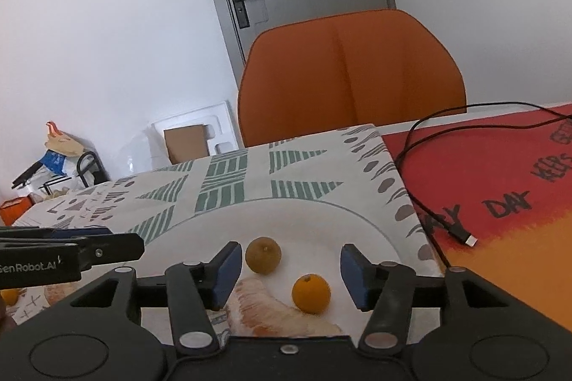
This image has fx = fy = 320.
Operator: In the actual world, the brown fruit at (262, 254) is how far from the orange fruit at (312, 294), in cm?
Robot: about 5.0 cm
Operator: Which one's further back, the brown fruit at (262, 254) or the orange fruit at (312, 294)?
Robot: the brown fruit
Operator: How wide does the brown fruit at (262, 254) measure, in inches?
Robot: about 1.0 in
